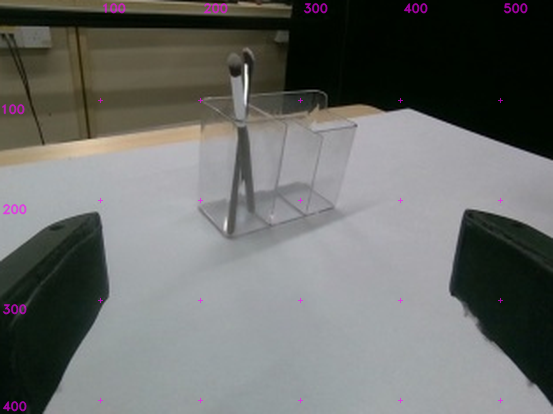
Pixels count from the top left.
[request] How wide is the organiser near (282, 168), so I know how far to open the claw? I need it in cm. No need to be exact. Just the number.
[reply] 13
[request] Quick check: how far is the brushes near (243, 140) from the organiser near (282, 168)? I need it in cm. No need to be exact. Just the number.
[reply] 5
